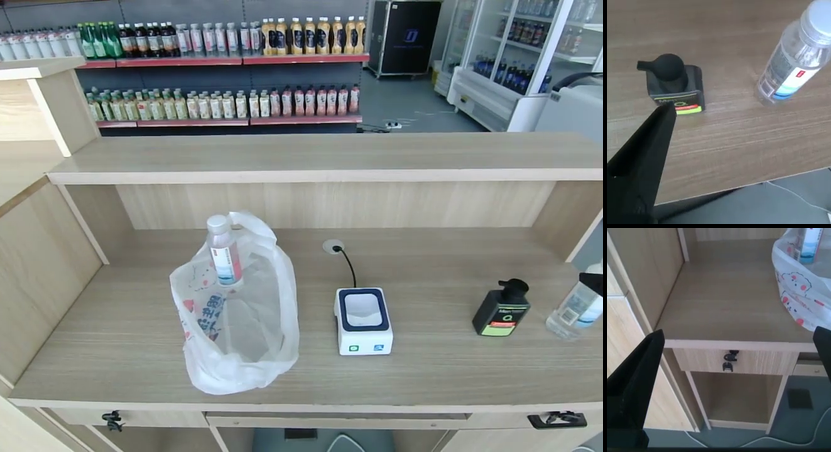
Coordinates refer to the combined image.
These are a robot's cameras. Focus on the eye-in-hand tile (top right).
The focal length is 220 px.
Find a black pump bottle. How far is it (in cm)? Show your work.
Pixel: (675, 84)
Edges: (646, 87), (701, 81)
Apparent size = √((701 − 646)² + (87 − 81)²) = 55 px
Actual size ≈ 6.2 cm
Depth = focal length × actual size ÷ apparent size = 220 × 6.2 ÷ 55 = 24.8 cm
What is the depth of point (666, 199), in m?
0.325
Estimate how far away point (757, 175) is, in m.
0.348
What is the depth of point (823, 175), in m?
1.100
